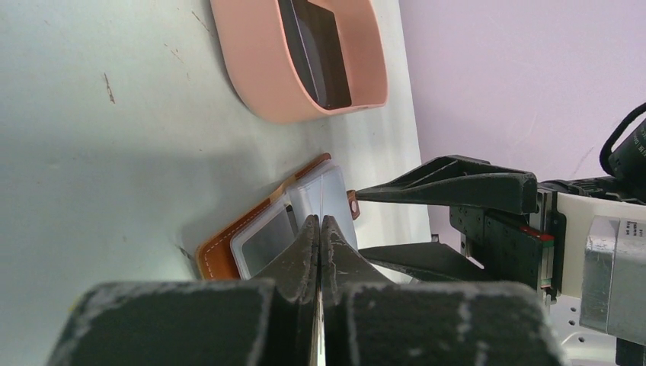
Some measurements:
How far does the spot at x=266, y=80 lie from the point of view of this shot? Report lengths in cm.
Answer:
16.3 centimetres.
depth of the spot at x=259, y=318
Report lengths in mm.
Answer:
32 millimetres.
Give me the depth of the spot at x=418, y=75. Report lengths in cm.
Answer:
72.1 centimetres.
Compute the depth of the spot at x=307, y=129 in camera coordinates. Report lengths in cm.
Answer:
25.2 centimetres.
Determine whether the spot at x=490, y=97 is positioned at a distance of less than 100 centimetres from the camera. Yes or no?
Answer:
Yes.
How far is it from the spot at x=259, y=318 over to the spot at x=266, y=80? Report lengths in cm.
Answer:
14.8 centimetres.
